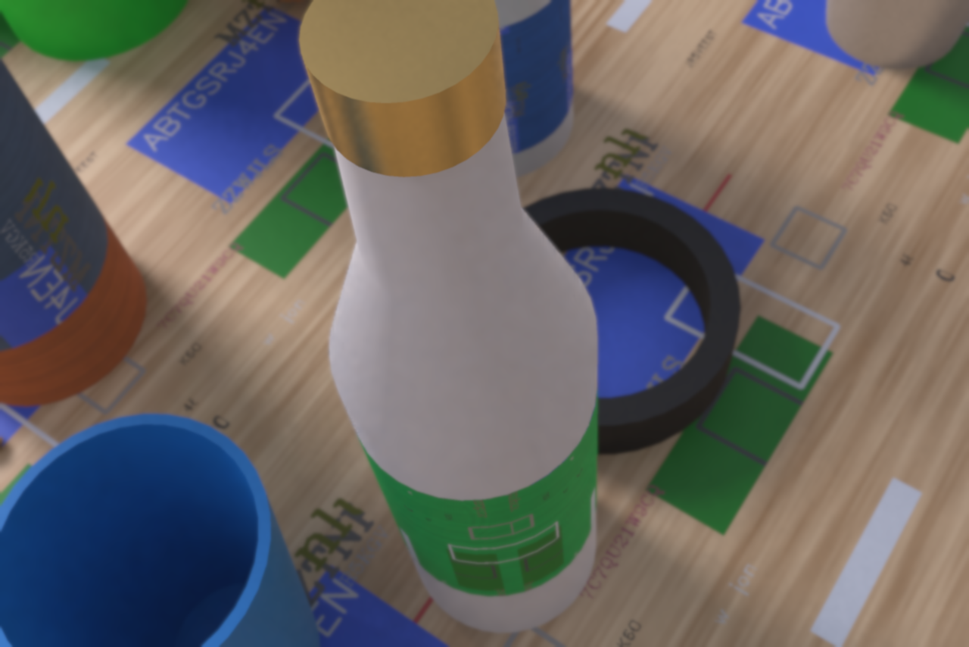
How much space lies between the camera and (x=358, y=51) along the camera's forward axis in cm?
16.1

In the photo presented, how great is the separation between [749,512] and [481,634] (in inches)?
3.79

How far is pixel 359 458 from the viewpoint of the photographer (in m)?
0.382

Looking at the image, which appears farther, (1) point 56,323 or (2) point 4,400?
(2) point 4,400

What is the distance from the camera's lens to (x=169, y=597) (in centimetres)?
34.1

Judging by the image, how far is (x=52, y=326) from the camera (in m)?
0.371

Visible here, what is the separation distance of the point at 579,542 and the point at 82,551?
137 mm

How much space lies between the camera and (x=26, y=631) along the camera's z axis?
26.6 centimetres

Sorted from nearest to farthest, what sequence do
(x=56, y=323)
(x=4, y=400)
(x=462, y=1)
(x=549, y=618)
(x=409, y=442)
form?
1. (x=462, y=1)
2. (x=409, y=442)
3. (x=549, y=618)
4. (x=56, y=323)
5. (x=4, y=400)

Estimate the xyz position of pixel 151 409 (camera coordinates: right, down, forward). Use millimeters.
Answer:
(-121, 31, 398)

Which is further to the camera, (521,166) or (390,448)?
(521,166)

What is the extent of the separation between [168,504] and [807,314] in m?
0.230

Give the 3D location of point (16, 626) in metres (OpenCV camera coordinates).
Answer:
(-0.112, 0.073, 0.262)

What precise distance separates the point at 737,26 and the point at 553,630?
0.887 feet

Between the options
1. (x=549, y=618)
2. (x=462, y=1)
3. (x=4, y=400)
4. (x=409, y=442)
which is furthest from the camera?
(x=4, y=400)

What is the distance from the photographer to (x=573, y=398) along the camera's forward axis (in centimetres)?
23.2

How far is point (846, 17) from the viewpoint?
439mm

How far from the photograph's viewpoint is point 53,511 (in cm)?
28.3

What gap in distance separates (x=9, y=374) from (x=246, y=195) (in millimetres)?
117

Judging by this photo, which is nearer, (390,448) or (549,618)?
(390,448)

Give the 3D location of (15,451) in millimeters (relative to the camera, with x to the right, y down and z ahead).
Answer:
(-169, 46, 395)

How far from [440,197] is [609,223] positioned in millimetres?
234

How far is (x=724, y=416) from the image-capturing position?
14.88 inches
